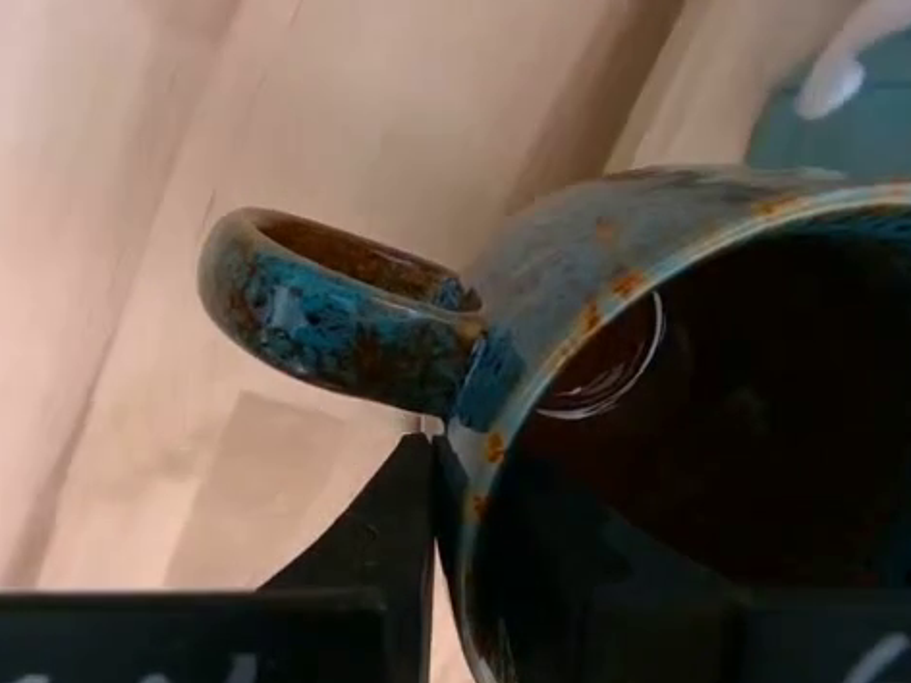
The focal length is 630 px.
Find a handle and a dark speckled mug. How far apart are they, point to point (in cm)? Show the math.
Handle: at (354, 315), depth ≈ 8.3 cm
Dark speckled mug: at (807, 460), depth ≈ 13.9 cm
Difference across the image ≈ 10.0 cm
Depth difference = 13.9 - 8.3 = 5.6 cm
Straight-line distance = √(difference across the image² + depth difference²) = √(10.0² + 5.6²) = 11.5 cm
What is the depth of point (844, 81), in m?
0.188
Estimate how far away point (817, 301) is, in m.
0.131
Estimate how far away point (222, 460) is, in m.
0.239
